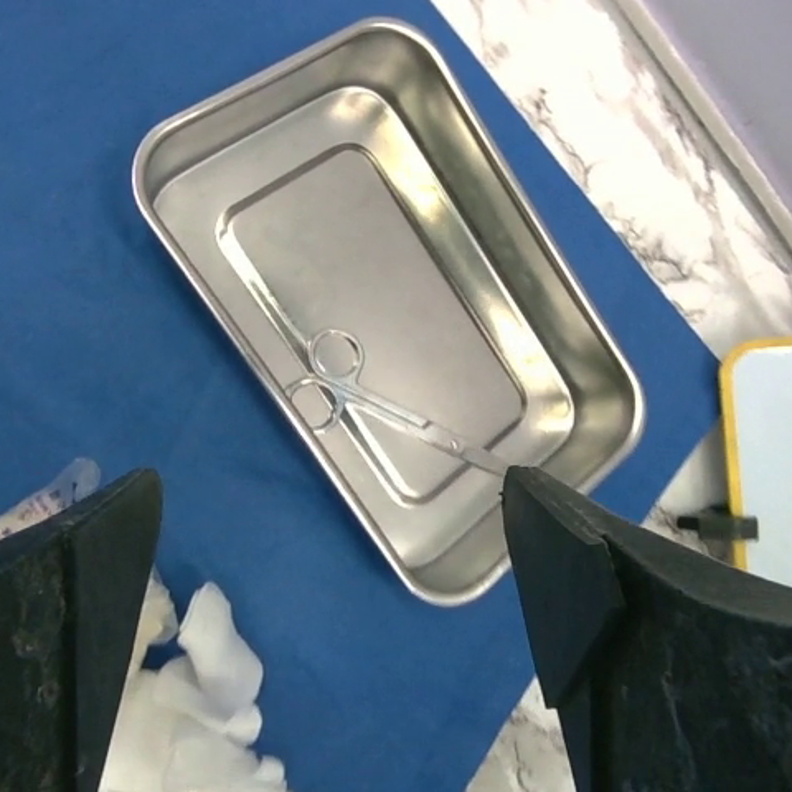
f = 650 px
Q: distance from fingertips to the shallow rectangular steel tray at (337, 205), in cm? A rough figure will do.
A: 21
